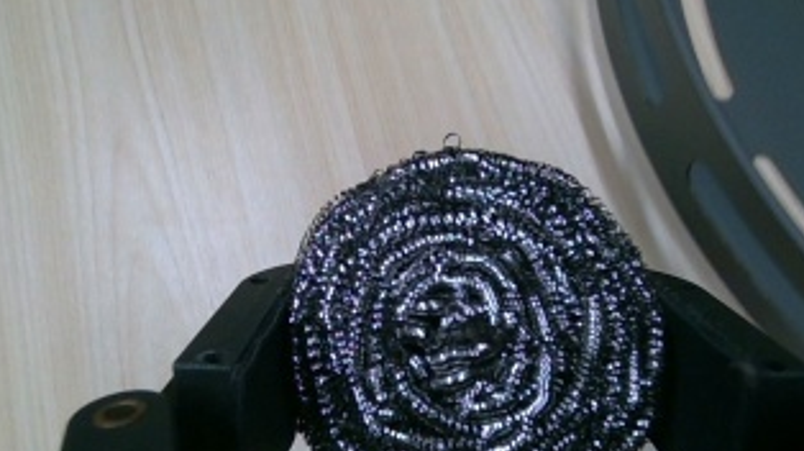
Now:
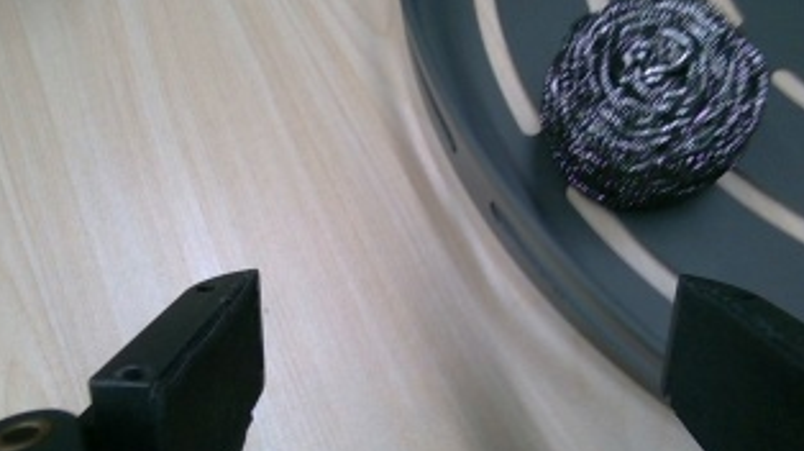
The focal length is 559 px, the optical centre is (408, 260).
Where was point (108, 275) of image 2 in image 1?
[246, 177]
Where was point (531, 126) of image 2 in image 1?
[723, 90]
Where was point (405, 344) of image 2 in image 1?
hidden
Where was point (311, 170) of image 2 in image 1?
[476, 99]
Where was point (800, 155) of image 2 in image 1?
out of view
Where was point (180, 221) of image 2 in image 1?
[328, 132]
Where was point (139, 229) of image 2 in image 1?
[283, 133]
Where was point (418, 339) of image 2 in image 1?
hidden
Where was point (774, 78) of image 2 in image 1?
out of view
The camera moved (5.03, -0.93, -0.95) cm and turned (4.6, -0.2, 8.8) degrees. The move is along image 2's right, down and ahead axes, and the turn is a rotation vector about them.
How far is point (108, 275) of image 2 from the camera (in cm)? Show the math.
Same point in image 1: (246, 177)
Lens distortion: small
Without the rotation = (246, 177) rotated by (-4.6, 0.2, -8.8) degrees = (242, 248)
Disparity in x = 242 - 108 = 134 px
Pixels from centre = 242 - 408 = -166 px
Depth = (focal length * move right - pixels from centre * move ahead) / disparity = (559 * 5.03 - (-166) * (-0.95)) / 134 = (2811.77 - 157.7) / 134 = 2654.07 / 134 = 19.8 cm
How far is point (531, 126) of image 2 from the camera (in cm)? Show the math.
Same point in image 1: (723, 90)
Lens distortion: small
Without the rotation = (723, 90) rotated by (-4.6, 0.2, -8.8) degrees = (692, 93)
Disparity in x = 692 - 531 = 161 px
Pixels from centre = 692 - 408 = 284 px
Depth = (focal length * move right - pixels from centre * move ahead) / disparity = (559 * 5.03 - 284 * (-0.95)) / 161 = (2811.77 - (-269.8)) / 161 = 3081.57 / 161 = 19.1 cm
